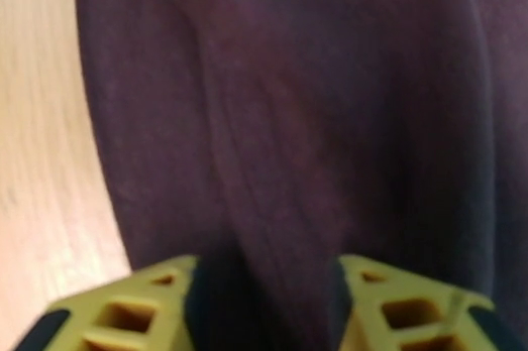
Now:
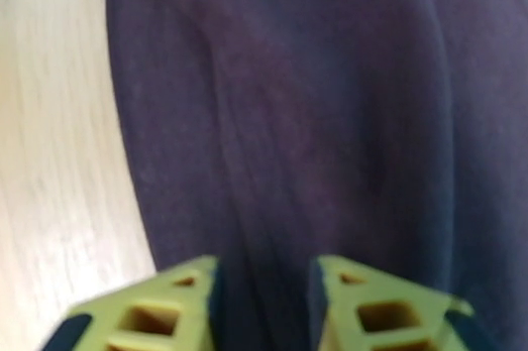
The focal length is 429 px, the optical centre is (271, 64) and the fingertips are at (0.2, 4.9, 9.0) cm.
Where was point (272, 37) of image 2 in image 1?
[270, 19]
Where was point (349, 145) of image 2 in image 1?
[369, 147]
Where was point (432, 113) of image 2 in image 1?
[470, 105]
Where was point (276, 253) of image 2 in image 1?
[284, 280]
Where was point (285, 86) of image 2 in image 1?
[288, 78]
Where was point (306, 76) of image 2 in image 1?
[314, 65]
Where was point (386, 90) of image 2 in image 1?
[410, 75]
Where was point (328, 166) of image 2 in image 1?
[344, 174]
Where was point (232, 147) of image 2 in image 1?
[227, 154]
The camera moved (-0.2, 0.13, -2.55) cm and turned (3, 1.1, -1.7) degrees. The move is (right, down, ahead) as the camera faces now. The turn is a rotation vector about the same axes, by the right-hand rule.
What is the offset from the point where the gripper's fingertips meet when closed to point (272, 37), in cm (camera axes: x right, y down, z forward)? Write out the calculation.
In image 1: (270, 19)
Lens distortion: small
With the camera's turn undone = (270, 19) rotated by (-3, -1.1, 1.7) degrees = (263, 41)
Disparity in x = 263 − 272 = -9 px, too small to triangulate
Depth ≈ 14.9 cm
Right of the camera = (x − centre x) × depth / focal length = (272 − 271) × 14.9 / 429 = 0.0 cm
Down from the camera = (y − centre y) × depth / focal length = (37 − 64) × 14.9 / 429 = -0.9 cm
From the fingertips = (right, down, depth) − fingertips = (0.0, -0.9, 14.9) − (0.2, 4.9, 9.0) = (-0.2, -5.8, 5.9) cm
Would closing now pinch that exact spot? no
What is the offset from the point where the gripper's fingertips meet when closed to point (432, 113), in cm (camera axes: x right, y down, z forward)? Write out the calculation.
In image 1: (470, 105)
Lens distortion: too large to triangulate
Depth ≈ 13.9 cm
Right of the camera ≈ 5.6 cm
Down from the camera ≈ 1.7 cm
From the fingertips = (right, down, depth) − fingertips = (5.6, 1.7, 13.9) − (0.2, 4.9, 9.0) = (5.4, -3.2, 4.9) cm
Would closing now pinch that exact spot? no
